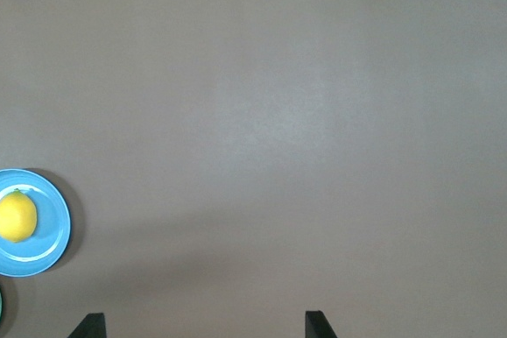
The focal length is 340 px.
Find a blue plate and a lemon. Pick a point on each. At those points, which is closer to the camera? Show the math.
Blue plate: pixel (27, 257), depth ~ 62.9 cm
Lemon: pixel (15, 217), depth ~ 56.7 cm
Comparison: 56.7 < 62.9
Answer: lemon
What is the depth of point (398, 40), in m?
0.596
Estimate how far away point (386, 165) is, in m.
0.616
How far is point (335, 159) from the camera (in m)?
0.616
